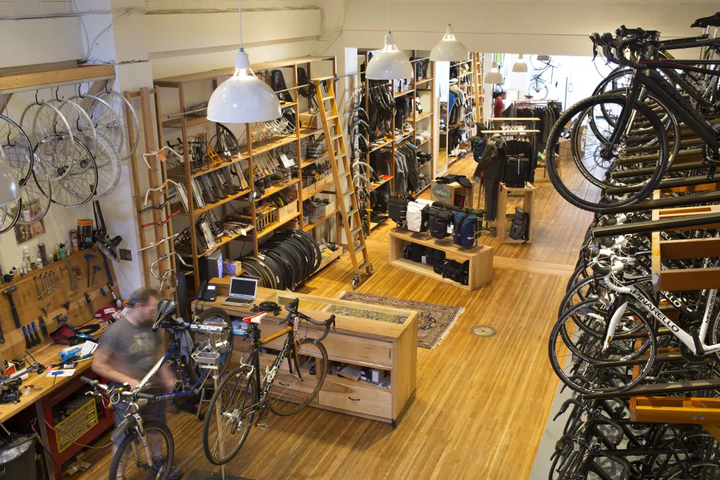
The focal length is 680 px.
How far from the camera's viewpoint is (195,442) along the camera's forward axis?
18.3 ft

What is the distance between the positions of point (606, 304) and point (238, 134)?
5.27 metres

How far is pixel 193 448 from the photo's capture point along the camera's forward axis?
5516 millimetres

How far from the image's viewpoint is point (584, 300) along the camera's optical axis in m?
3.79

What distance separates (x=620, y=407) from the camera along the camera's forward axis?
461 cm

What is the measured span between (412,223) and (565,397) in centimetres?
366

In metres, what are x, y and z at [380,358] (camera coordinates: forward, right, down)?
(5.63, 0.17, 0.98)

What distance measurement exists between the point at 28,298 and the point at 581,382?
13.4 feet

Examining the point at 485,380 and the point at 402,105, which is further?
the point at 402,105

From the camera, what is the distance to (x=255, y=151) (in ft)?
24.7

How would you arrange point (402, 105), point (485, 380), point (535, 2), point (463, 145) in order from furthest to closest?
1. point (463, 145)
2. point (402, 105)
3. point (535, 2)
4. point (485, 380)

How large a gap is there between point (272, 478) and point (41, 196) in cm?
288

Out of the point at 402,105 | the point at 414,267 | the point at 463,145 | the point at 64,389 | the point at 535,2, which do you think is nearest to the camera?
the point at 64,389

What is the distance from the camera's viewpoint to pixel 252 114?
4.00 m

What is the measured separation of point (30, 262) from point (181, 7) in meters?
2.98

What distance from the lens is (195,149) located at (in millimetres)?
6754

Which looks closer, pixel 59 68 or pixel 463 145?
pixel 59 68

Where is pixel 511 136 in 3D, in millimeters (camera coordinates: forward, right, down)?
(12125, 2683, -1843)

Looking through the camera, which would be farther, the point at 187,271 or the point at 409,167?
the point at 409,167

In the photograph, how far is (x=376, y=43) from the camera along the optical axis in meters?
9.03

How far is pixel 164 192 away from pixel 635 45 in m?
4.18

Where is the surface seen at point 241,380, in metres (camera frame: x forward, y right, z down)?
(5.08, -0.88, 1.04)

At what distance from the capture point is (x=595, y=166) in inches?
164
